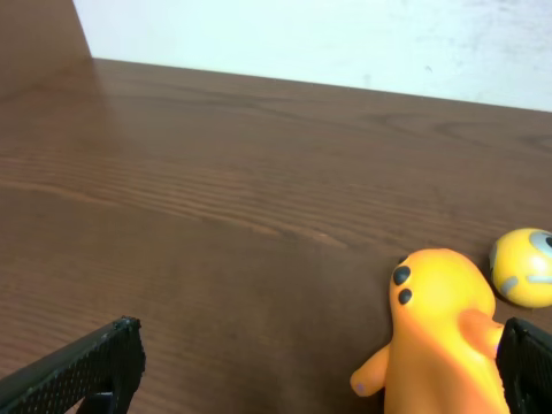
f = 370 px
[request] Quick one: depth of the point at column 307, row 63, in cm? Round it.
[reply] 59
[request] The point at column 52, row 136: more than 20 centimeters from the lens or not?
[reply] yes
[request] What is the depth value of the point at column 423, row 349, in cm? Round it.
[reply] 19
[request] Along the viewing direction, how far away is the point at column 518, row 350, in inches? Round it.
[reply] 3
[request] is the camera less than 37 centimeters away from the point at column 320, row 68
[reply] no
